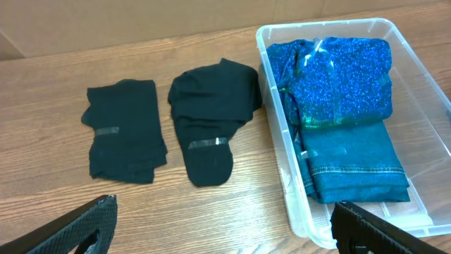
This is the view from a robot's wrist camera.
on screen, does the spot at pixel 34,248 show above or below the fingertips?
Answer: Below.
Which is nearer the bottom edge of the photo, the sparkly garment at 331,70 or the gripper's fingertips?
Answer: The gripper's fingertips.
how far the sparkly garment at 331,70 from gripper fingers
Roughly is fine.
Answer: 0.36 metres.
